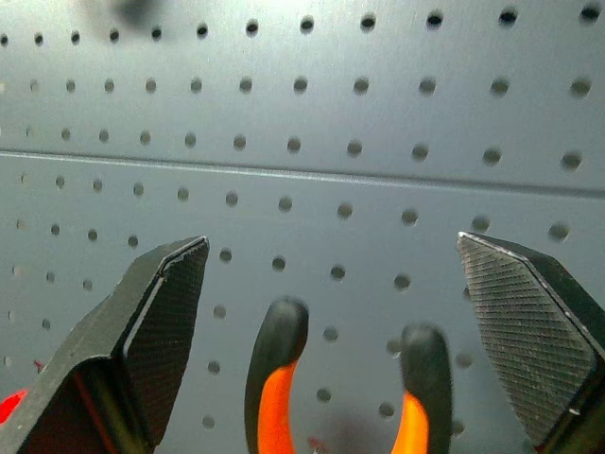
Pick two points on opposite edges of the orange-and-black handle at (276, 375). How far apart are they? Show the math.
Physical size ≈ 1.3 cm
Edge pixels: (249, 373), (292, 377)
Apparent size = √((292 − 249)² + (377 − 373)²) = 43 px
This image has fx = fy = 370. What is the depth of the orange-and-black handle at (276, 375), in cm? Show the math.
Distance = focal length × physical size / apparent size = 370 × 1.3 / 43 = 11.2 cm
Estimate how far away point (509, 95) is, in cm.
15.4
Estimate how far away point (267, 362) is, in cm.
10.7
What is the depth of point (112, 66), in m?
0.210
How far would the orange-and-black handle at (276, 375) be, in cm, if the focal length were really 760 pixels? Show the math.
Distance = focal length × physical size / apparent size = 760 × 1.3 / 43 = 23.0 cm
